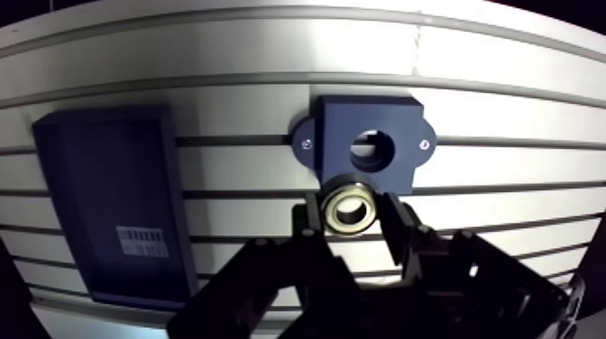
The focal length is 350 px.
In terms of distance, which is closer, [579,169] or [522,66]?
[522,66]

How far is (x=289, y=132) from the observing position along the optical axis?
27.2 centimetres

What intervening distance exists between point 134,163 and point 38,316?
0.333 metres

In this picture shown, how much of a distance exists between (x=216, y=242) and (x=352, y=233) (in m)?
0.179

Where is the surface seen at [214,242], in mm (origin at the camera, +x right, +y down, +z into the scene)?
(-73, 66, 323)

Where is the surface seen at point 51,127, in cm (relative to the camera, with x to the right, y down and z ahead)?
(-21.1, -4.0, 25.2)

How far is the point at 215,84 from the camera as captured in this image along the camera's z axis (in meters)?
0.256

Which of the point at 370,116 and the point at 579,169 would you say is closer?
the point at 370,116

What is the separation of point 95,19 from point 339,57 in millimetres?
195

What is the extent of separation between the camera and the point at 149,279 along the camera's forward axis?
0.335 m

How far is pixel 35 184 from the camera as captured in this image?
0.289 meters

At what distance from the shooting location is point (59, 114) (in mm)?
247

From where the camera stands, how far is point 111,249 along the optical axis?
0.317 m

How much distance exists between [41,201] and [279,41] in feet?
0.962

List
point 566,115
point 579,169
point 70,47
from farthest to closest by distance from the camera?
1. point 579,169
2. point 566,115
3. point 70,47

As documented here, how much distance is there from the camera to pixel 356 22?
0.761 feet

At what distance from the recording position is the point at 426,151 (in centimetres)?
26.9

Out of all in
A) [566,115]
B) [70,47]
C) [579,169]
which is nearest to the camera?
[70,47]

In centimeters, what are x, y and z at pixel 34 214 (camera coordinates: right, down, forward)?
(-28.4, 4.6, 30.7)

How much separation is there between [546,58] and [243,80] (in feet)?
0.893

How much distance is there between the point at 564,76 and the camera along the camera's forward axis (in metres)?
0.244

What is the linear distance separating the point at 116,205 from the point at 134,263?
7.2 centimetres
